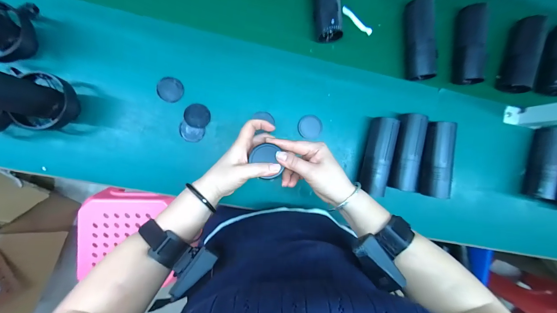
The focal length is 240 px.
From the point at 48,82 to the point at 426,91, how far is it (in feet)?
2.508

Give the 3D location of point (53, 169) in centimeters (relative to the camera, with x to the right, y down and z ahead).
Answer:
(-44.4, 2.6, 46.6)

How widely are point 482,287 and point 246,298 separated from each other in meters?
0.282

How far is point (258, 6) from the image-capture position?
0.518 m

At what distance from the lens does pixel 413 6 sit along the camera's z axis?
500mm

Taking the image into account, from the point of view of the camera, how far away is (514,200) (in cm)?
58.8

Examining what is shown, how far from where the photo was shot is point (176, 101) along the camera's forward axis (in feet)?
1.597

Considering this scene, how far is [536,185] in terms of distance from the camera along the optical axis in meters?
0.560

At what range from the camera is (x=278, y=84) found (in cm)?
54.8

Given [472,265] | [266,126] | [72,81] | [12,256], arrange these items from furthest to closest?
[472,265] > [12,256] > [72,81] > [266,126]

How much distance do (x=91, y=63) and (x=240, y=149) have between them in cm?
38.8

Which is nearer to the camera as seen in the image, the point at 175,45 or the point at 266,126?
the point at 266,126

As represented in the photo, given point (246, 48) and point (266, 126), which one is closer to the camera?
point (266, 126)

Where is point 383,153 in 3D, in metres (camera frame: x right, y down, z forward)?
(0.213, -0.006, 0.481)

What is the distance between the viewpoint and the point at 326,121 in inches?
20.56

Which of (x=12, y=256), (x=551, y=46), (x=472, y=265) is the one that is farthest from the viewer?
(x=472, y=265)

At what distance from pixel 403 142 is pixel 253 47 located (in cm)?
39.3

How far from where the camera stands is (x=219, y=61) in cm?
52.2

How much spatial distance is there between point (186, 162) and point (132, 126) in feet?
0.425

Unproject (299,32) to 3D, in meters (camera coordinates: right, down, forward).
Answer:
(0.048, -0.283, 0.541)

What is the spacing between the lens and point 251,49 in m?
0.541

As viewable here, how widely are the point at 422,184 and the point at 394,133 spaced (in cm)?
15.0

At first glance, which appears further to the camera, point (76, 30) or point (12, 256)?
point (12, 256)
